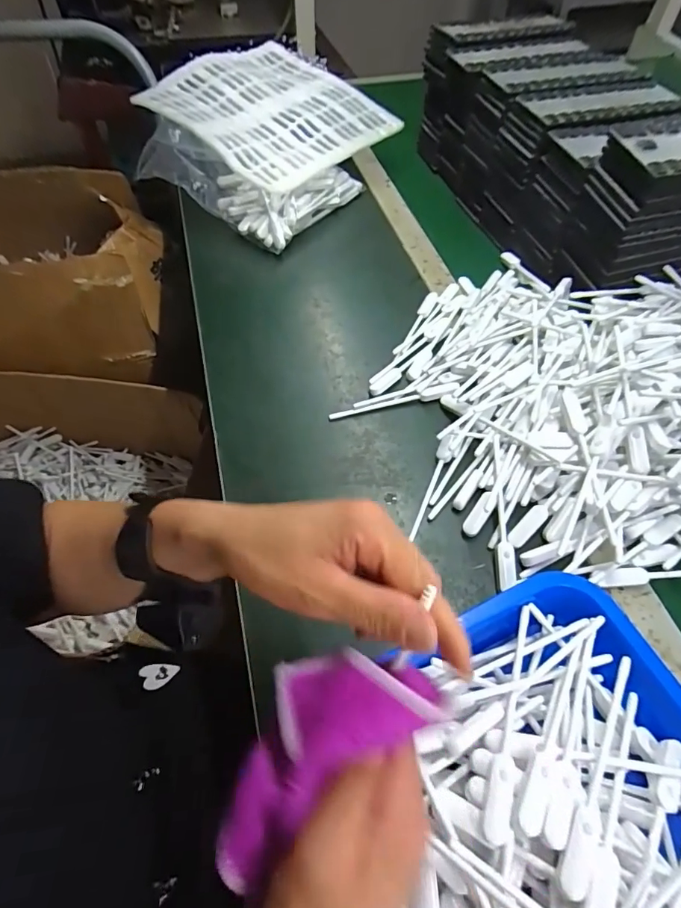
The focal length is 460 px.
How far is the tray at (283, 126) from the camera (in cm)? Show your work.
Edges: (131, 101), (402, 126)
True size ≈ 41.4 cm
Apparent size = √((402 - 131)² + (126 - 101)²) = 272 px
Depth = focal length · true size / apparent size = 460 · 41.4 / 272 = 70.0 cm
